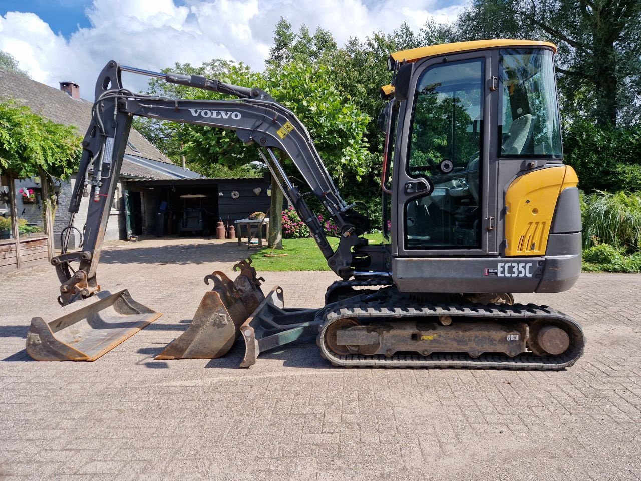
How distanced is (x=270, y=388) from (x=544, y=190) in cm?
303

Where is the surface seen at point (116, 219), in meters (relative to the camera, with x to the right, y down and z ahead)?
(-8.32, -0.87, 18.28)

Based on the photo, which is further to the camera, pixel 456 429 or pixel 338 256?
pixel 338 256

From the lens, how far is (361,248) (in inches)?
206

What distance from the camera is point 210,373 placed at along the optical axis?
4.41 meters

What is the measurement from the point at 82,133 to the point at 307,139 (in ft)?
54.0

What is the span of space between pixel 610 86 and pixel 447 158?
17.3 meters

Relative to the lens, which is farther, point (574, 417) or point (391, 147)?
point (391, 147)

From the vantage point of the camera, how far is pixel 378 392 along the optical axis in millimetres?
3930

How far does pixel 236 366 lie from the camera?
4574 millimetres

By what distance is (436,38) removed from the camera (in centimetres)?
2159

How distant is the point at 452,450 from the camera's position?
305cm

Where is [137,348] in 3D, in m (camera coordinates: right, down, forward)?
(-2.12, 1.25, 5.18)

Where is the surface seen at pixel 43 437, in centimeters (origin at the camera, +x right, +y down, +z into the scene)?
(-204, 145, 330)

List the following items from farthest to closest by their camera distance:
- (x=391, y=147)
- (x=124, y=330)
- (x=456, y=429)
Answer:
1. (x=124, y=330)
2. (x=391, y=147)
3. (x=456, y=429)

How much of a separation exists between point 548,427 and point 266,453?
81.8 inches

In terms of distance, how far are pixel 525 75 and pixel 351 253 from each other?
249 cm

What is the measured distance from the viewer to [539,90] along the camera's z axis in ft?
13.4

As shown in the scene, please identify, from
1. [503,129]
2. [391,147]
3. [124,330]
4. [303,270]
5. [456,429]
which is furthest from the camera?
[303,270]

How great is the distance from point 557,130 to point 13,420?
5.23 meters

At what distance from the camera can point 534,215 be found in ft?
13.3

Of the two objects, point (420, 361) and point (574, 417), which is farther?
point (420, 361)

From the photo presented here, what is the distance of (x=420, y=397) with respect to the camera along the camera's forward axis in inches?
151
